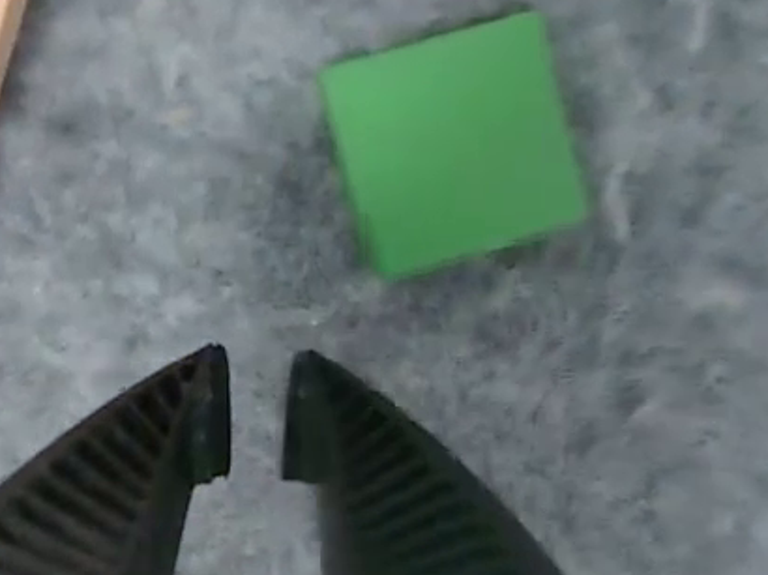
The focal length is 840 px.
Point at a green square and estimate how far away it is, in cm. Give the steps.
Position in the image: (448, 124)
Edge pixels: (345, 176), (562, 117)
Span in pixels = sqrt((562 - 345)^2 + (176 - 117)^2) = 225 px
True span ≈ 3.6 cm
Distance from the camera = focal length * true span / span in pixels = 840 * 3.6 / 225 = 13.4 cm
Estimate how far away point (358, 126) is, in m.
0.132
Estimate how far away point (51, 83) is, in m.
0.138
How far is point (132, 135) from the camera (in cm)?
14.0
